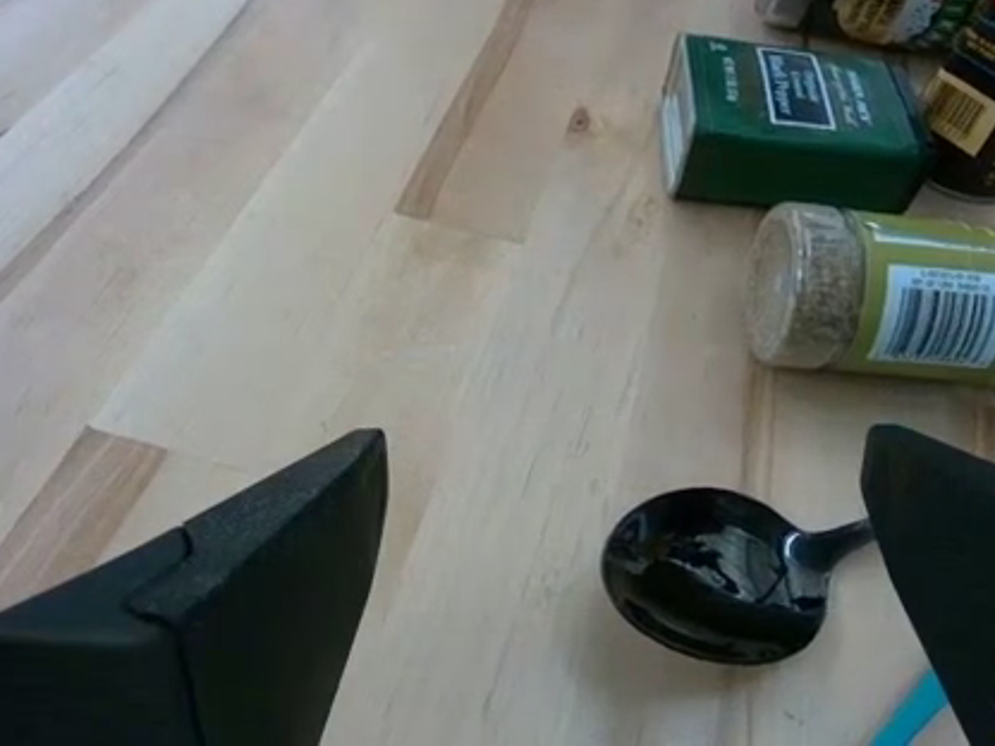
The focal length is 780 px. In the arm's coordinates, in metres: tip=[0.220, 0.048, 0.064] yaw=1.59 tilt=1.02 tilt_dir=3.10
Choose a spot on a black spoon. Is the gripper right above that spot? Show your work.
Black spoon: pixel (718, 575)
Spot straight below the gripper: (570, 632)
Gap right in the image ≈ 0.028 m
Gap up in the image ≈ 0.004 m
Image right, in the arm's axes = (cos(yaw), sin(yaw)) = (cos(1.59), sin(1.59)) = (-0.019, 1.000)
Image up, in the arm's axes = (-sin(yaw), cos(yaw)) = (-1.000, -0.019)
Move = gap right × image right + gap up × image up = 0.028 × (-0.019, 1.000) + 0.004 × (-1.000, -0.019) = (-0.005, 0.028) m
Goal = tip + move = (0.220, 0.048) + (-0.005, 0.028) = (0.215, 0.076) m
Distance to move = √((-0.005)² + 0.028²) = 0.028 m
Lined up (within 0.02 m)? 0.028 ≥ 0.02, so no
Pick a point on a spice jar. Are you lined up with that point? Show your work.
Spice jar: pixel (888, 295)
Spot straight below the gripper: (570, 632)
Gap right in the image ≈ 0.077 m
Gap up in the image ≈ 0.073 m
Image right, in the arm's axes = (cos(yaw), sin(yaw)) = (cos(1.59), sin(1.59)) = (-0.019, 1.000)
Image up, in the arm's axes = (-sin(yaw), cos(yaw)) = (-1.000, -0.019)
Move = gap right × image right + gap up × image up = 0.077 × (-0.019, 1.000) + 0.073 × (-1.000, -0.019) = (-0.074, 0.076) m
Goal = tip + move = (0.220, 0.048) + (-0.074, 0.076) = (0.146, 0.124) m
Distance to move = √((-0.074)² + 0.076²) = 0.106 m
Lined up (within 0.02 m)? 0.106 ≥ 0.02, so no
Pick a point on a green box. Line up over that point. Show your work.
Green box: pixel (792, 125)
Spot straight below the gripper: (570, 632)
Gap right in the image ≈ 0.070 m
Gap up in the image ≈ 0.149 m
Image right, in the arm's axes = (cos(yaw), sin(yaw)) = (cos(1.59), sin(1.59)) = (-0.019, 1.000)
Image up, in the arm's axes = (-sin(yaw), cos(yaw)) = (-1.000, -0.019)
Move = gap right × image right + gap up × image up = 0.070 × (-0.019, 1.000) + 0.149 × (-1.000, -0.019) = (-0.150, 0.067) m
Goal = tip + move = (0.220, 0.048) + (-0.150, 0.067) = (0.070, 0.115) m
Distance to move = √((-0.150)² + 0.067²) = 0.164 m
Lined up before moving (within 0.02 m)? 0.164 ≥ 0.02, so no
